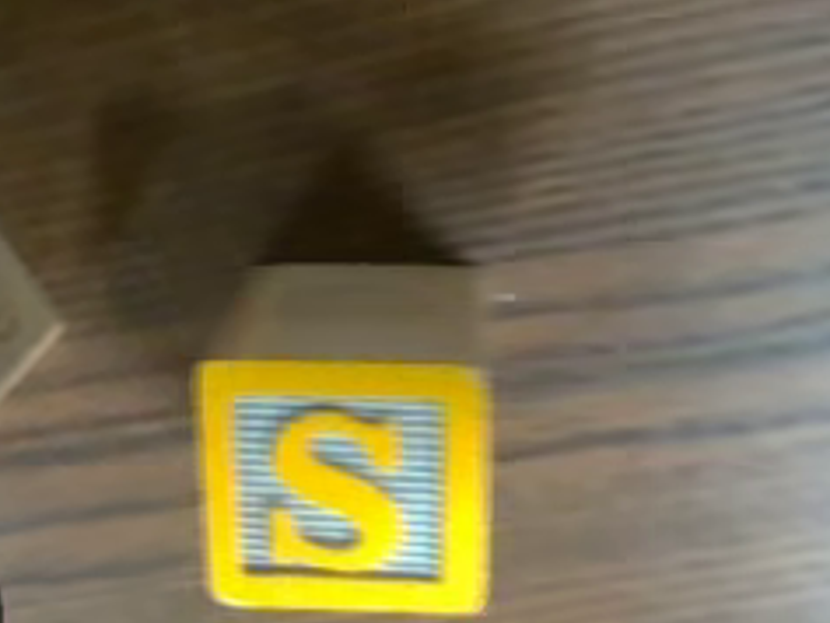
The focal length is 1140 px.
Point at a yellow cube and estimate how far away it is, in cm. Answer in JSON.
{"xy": [344, 386], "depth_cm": 11.9}
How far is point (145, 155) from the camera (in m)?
0.145
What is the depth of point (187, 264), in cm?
14.9
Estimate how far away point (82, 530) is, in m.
0.161
